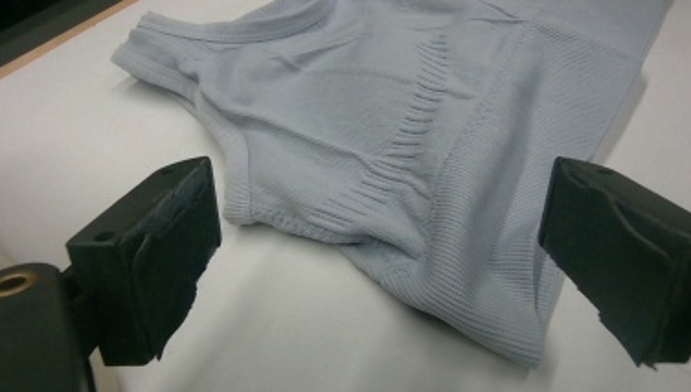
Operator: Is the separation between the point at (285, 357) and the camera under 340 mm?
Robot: Yes.
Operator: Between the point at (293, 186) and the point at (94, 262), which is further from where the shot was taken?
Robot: In this photo, of the point at (94, 262) and the point at (293, 186), the more distant one is the point at (293, 186).
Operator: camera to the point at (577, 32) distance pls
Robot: The distance between the lens and the point at (577, 32) is 227 mm.
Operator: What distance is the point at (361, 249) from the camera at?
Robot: The depth at the point at (361, 249) is 164 mm.
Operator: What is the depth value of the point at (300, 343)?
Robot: From the viewpoint of this photo, the point at (300, 343) is 142 mm away.
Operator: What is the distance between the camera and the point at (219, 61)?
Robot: The depth at the point at (219, 61) is 271 mm.
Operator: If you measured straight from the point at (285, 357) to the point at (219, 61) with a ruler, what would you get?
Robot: From the point at (285, 357) to the point at (219, 61) it is 208 mm.
